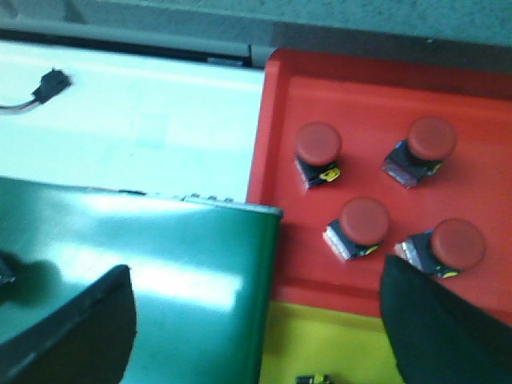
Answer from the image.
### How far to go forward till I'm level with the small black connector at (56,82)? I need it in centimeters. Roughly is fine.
Estimated 33 centimeters.

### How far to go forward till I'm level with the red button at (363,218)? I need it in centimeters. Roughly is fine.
Estimated 17 centimeters.

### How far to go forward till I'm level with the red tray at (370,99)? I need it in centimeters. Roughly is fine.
Estimated 32 centimeters.

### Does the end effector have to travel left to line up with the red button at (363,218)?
No

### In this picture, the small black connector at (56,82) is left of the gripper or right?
I'm going with left.

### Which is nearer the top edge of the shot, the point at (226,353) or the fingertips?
The fingertips are nearer the top of the shot than the point at (226,353).

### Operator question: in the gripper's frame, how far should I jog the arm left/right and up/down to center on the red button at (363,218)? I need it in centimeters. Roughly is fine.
The sideways and vertical offset from the gripper's axis to the red button at (363,218) is 8 centimeters right and 6 centimeters down.

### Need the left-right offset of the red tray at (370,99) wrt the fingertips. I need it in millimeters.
Roughly 118 millimeters right for the red tray at (370,99).

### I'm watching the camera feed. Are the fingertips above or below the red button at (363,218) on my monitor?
The fingertips appear below the red button at (363,218) in the picture.

